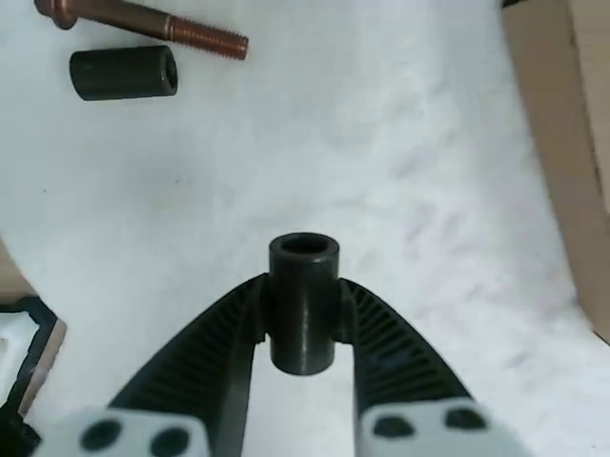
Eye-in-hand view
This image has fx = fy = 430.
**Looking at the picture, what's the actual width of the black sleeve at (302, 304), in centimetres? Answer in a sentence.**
The width across the black sleeve at (302, 304) works out to 2.1 centimetres.

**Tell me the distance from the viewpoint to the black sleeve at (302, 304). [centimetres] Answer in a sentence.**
The camera is separated from the black sleeve at (302, 304) by 11.9 centimetres.

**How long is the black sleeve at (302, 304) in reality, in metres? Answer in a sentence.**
Taking its longest dimension, the black sleeve at (302, 304) measures about 0.042 metres.

